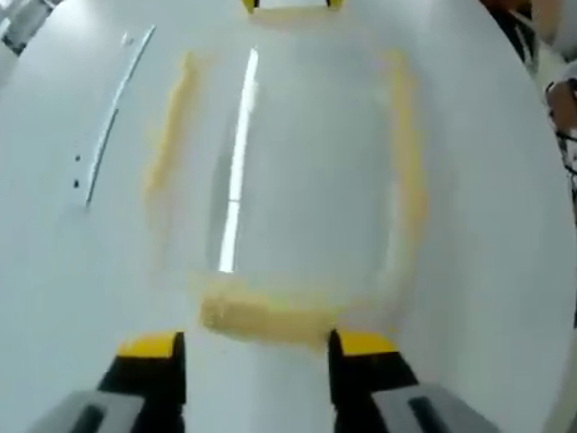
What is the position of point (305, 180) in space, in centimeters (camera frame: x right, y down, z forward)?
(1.4, -2.9, 21.1)

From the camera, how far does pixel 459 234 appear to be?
0.628 ft

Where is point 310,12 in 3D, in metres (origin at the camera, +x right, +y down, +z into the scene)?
(0.038, -0.256, 0.265)

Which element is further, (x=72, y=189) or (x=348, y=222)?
(x=72, y=189)

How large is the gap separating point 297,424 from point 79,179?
331 mm

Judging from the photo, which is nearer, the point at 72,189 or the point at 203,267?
the point at 203,267

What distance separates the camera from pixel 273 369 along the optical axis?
0.587ft

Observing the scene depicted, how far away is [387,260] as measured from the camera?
0.631 ft

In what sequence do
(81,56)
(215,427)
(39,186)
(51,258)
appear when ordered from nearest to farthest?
(215,427), (51,258), (39,186), (81,56)

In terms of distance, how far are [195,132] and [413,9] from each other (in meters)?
0.346

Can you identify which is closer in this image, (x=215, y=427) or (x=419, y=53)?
(x=215, y=427)

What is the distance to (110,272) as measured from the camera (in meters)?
0.204

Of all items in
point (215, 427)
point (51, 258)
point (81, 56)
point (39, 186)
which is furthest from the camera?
point (81, 56)

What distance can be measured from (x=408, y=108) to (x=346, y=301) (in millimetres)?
182

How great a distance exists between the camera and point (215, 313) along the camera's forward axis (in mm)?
192

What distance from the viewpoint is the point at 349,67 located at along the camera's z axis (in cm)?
23.7

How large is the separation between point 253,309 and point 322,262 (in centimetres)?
6.2

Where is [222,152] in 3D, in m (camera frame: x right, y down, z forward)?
(-0.057, -0.056, 0.223)

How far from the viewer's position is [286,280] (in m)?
0.194

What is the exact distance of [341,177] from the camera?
0.688 feet

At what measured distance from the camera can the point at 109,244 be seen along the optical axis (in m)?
0.211

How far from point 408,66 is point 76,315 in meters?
0.438

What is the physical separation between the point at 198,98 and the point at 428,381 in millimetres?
336
